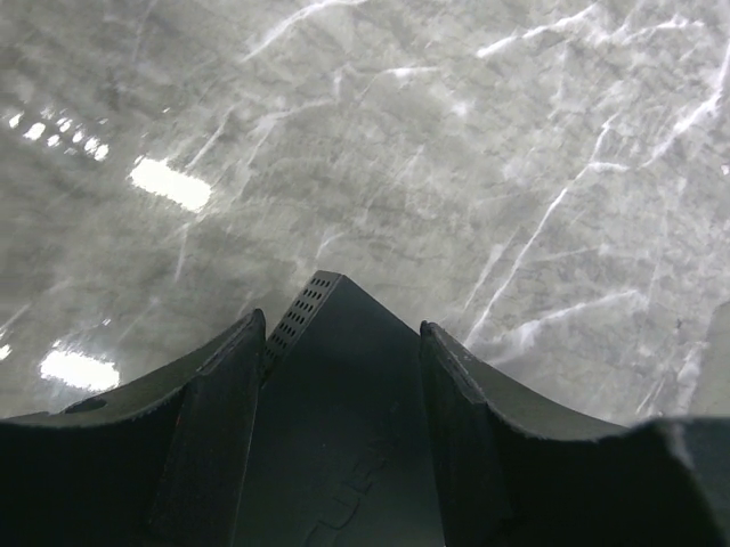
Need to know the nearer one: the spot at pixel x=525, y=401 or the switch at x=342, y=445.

the spot at pixel x=525, y=401

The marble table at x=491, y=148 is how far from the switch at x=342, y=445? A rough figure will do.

14 cm

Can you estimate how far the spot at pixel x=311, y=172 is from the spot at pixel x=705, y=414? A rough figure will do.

29 cm

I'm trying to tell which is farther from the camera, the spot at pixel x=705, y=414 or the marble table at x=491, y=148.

the spot at pixel x=705, y=414

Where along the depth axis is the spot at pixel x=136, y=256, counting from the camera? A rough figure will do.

14 cm

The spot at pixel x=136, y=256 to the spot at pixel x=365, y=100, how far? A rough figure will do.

10 cm

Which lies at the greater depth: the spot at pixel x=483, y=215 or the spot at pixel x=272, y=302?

the spot at pixel x=483, y=215

